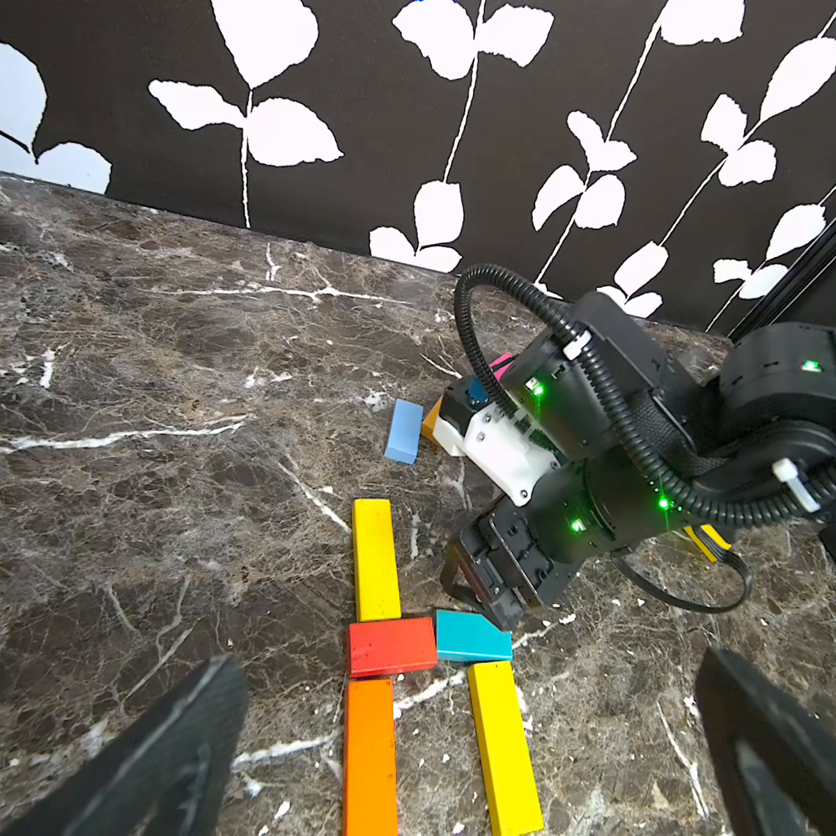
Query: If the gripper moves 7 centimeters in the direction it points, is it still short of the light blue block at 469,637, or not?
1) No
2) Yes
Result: 2
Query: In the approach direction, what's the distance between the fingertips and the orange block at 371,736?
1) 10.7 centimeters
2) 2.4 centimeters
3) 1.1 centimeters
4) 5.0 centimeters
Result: 1
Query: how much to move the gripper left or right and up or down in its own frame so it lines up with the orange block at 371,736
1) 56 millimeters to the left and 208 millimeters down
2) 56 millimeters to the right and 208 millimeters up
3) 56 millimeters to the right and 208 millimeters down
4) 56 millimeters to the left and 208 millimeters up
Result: 1
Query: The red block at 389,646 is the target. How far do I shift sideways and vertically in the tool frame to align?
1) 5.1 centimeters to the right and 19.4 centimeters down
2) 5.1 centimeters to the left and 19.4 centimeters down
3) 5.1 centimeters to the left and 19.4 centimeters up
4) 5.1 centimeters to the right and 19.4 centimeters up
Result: 2
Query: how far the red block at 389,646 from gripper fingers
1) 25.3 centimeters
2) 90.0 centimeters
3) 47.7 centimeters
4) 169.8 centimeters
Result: 1
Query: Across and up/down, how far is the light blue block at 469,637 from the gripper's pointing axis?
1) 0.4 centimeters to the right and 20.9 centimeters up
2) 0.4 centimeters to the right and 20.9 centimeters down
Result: 2
